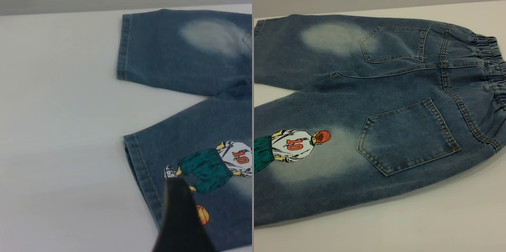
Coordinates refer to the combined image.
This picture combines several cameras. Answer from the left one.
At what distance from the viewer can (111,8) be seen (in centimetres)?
74.5

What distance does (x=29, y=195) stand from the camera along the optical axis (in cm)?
45.6

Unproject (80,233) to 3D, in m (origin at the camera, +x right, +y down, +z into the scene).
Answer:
(-0.060, 0.144, 0.427)

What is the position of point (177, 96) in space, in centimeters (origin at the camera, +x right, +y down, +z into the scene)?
(9.0, -5.2, 57.1)

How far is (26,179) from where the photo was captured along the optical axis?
1.544ft

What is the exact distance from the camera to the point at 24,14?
0.701 meters

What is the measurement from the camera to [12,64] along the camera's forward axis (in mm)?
609

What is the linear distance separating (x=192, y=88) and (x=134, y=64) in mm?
119

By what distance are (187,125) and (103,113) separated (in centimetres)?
14.1

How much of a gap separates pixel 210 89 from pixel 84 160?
256 mm

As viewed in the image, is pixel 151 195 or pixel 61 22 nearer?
pixel 151 195

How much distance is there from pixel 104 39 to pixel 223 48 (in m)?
0.236

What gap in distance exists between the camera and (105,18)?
0.697 m

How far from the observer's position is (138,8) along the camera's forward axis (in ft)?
2.415

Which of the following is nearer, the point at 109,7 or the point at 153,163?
the point at 153,163

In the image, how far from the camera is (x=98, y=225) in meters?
0.434

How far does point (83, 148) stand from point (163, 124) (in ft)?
0.452

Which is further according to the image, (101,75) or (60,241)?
(101,75)

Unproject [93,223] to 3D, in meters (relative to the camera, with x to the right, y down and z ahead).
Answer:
(-0.045, 0.132, 0.435)

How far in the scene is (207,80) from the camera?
58.6 centimetres

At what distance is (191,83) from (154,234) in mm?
281
